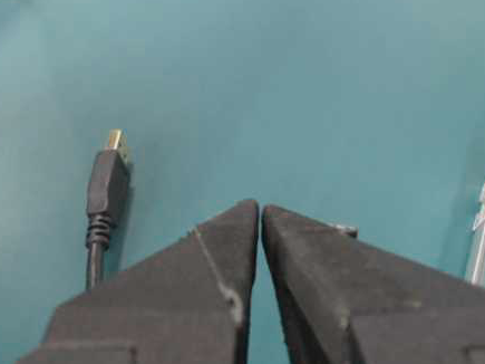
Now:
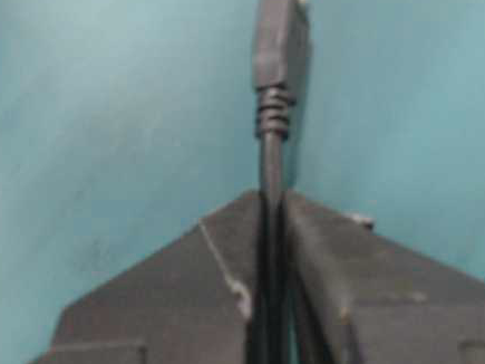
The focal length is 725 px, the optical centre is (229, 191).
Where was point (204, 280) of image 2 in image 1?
on the gripper
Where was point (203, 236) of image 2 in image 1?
on the gripper
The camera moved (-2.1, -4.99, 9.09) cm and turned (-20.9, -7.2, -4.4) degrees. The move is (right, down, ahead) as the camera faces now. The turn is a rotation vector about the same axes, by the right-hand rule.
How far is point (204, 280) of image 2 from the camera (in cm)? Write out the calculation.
In image 1: it moves with the camera, so can't triangulate
Estimated depth ≈ 10.1 cm
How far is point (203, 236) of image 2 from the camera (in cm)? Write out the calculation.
In image 1: it moves with the camera, so can't triangulate
Estimated depth ≈ 12.1 cm
